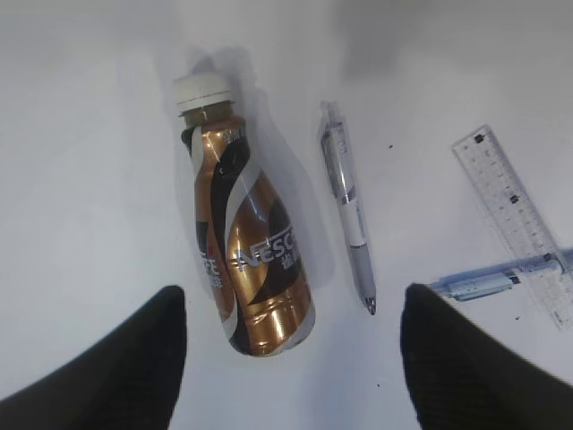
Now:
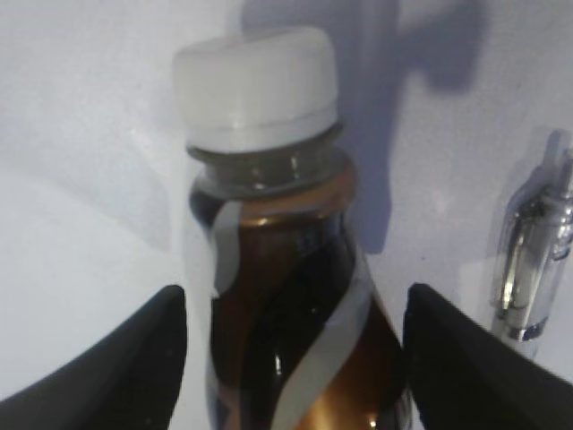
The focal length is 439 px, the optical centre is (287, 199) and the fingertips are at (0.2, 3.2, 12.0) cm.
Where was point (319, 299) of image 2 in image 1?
[237, 160]
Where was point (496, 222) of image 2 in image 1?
[313, 146]
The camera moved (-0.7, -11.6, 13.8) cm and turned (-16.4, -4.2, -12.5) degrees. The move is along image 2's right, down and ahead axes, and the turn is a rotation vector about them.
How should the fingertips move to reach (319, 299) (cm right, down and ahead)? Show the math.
Same point in image 1: (237, 160)
Lens distortion: small
Without the rotation = (237, 160) rotated by (16.4, 4.2, 12.5) degrees = (292, 20)
Disparity in y = 20 - 299 = -279 px
Pixels from centre = 20 - 199 = -179 px
Depth = (focal length × move down - pixels from centre × move ahead) / disparity = (439 × (-11.6) - (-179) × 13.8) / (-279) = (-5092.4 - (-2470.2)) / (-279) = -2622.2 / (-279) = 9.4 cm
Right of the camera = (x - centre x) × depth / focal length = (319 - 287) × 9.4 / 439 = 0.7 cm
Down from the camera = (y - centre y) × depth / focal length = (299 - 199) × 9.4 / 439 = 2.1 cm
Offset = (right, down, depth) - fingertips = (0.7, 2.1, 9.4) - (0.2, 3.2, 12.0) = (0.5, -1.1, -2.6) cm
If I closed now, would that point be between the fingertips? no
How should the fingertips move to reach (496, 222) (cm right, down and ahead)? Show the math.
Same point in image 1: (313, 146)
Lens distortion: small
Without the rotation = (313, 146) rotated by (16.4, 4.2, 12.5) degrees = (375, 22)
Disparity in y = 22 - 222 = -200 px
Pixels from centre = 22 - 199 = -177 px
Depth = (focal length × move down - pixels from centre × move ahead) / disparity = (439 × (-11.6) - (-177) × 13.8) / (-200) = (-5092.4 - (-2442.6)) / (-200) = -2649.8 / (-200) = 13.2 cm
Right of the camera = (x - centre x) × depth / focal length = (496 - 287) × 13.2 / 439 = 6.3 cm
Down from the camera = (y - centre y) × depth / focal length = (222 - 199) × 13.2 / 439 = 0.7 cm
Offset = (right, down, depth) - fingertips = (6.3, 0.7, 13.2) - (0.2, 3.2, 12.0) = (6.1, -2.5, 1.2) cm
If I closed now, would that point be between the fingertips? no
